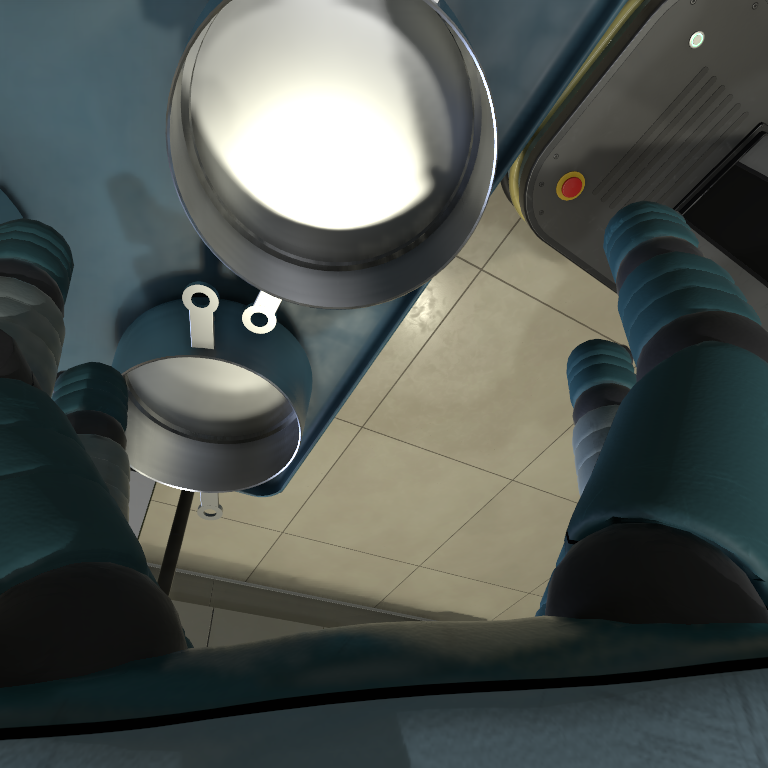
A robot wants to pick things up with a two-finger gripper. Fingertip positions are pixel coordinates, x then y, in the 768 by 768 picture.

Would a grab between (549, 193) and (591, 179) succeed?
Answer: Yes

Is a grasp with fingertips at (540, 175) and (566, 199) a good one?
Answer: No

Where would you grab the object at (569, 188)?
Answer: [[557, 199], [584, 172]]

